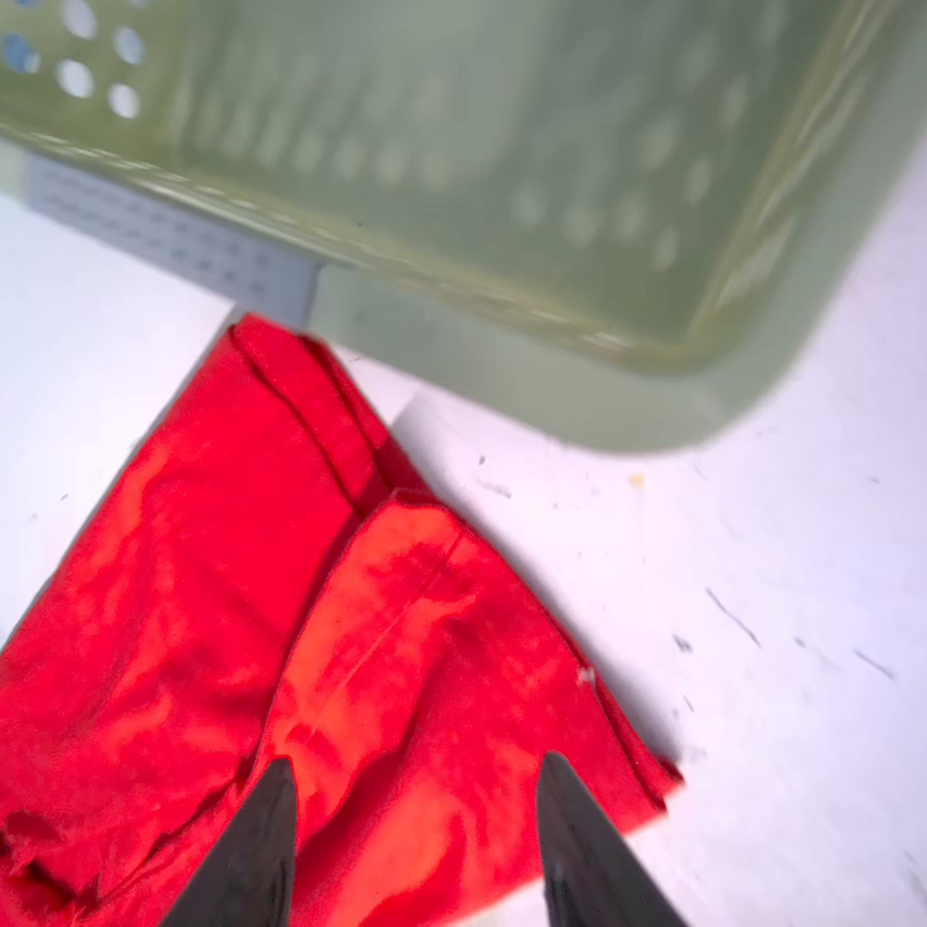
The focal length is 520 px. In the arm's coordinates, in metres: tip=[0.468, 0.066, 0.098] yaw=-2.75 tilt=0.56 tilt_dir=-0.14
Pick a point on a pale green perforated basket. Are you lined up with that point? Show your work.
Pale green perforated basket: at (459, 242)
Going straight down, the gripper lands at: (523, 608)
Offset right in the picture ≈ -0.025 m
Offset up in the picture ≈ 0.102 m
Picture right, in the arm's axes = (cos(yaw), sin(yaw)) = (cos(-2.75), sin(-2.75)) = (-0.924, -0.382)
Picture up, in the arm's axes = (-sin(yaw), cos(yaw)) = (0.382, -0.924)
Move = offset right × picture right + offset up × picture up = -0.025 × (-0.924, -0.382) + 0.102 × (0.382, -0.924) = (0.062, -0.085) m
Goal = tip + move = (0.468, 0.066) + (0.062, -0.085) = (0.530, -0.019) m
Length of the move = √(0.062² + (-0.085)²) = 0.105 m
Lined up (within 0.02 m)? 0.105 ≥ 0.02, so no
